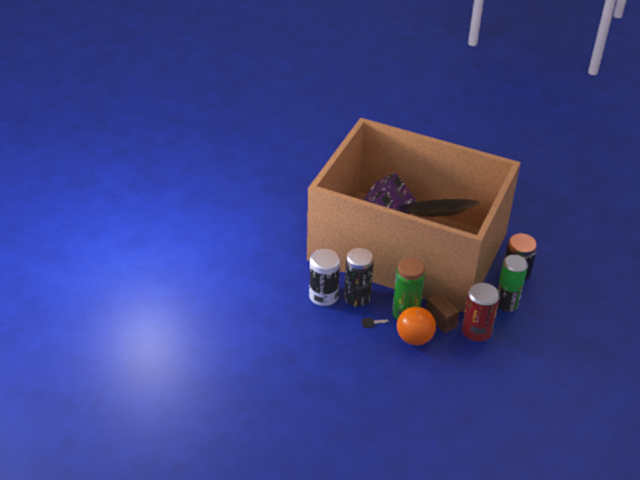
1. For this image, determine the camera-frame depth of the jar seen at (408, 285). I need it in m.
2.07
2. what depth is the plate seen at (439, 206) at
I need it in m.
2.31
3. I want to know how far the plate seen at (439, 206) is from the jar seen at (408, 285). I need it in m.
0.31
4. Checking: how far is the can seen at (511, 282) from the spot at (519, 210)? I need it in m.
0.38
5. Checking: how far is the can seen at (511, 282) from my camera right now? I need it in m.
2.12
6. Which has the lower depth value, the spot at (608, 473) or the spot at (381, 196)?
spot at (608, 473)
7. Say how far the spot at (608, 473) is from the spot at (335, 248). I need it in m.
0.77
